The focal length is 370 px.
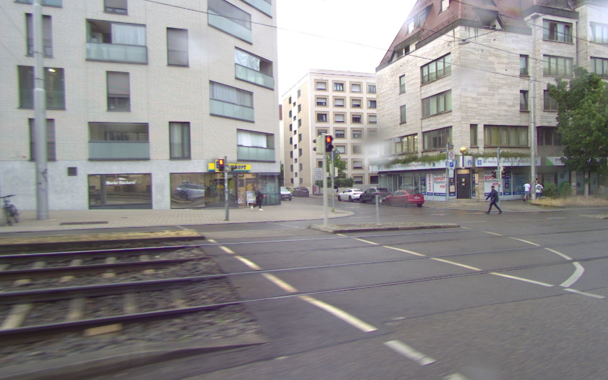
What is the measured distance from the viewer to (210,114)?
2430 cm

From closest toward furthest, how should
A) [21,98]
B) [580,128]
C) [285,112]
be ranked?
[21,98] < [580,128] < [285,112]

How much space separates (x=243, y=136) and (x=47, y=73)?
1363 cm

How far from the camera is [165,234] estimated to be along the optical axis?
9.38 meters

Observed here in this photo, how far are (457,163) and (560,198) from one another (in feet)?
27.2

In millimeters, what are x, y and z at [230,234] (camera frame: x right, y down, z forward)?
(-1880, 1092, 9384)

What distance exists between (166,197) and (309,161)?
44.3 meters

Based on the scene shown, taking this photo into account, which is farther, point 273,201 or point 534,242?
point 273,201

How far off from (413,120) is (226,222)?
2998 cm

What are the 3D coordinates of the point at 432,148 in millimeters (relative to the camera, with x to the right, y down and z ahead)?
(12173, -3813, 34725)

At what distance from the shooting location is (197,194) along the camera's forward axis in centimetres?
2372

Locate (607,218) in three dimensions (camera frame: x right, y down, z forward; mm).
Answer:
(13398, 1197, 16197)

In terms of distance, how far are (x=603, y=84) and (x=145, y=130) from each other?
33146 mm

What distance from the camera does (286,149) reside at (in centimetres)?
7978

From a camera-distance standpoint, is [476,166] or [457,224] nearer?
[457,224]

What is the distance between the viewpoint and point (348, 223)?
472 inches

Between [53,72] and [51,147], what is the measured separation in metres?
4.25

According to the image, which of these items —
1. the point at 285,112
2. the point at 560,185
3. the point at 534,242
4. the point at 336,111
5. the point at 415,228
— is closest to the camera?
the point at 534,242

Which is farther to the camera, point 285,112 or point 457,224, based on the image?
point 285,112

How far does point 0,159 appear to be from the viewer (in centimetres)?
2036

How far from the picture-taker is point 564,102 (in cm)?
3128

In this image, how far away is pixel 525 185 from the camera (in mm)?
32055

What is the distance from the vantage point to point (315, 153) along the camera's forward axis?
65.9m
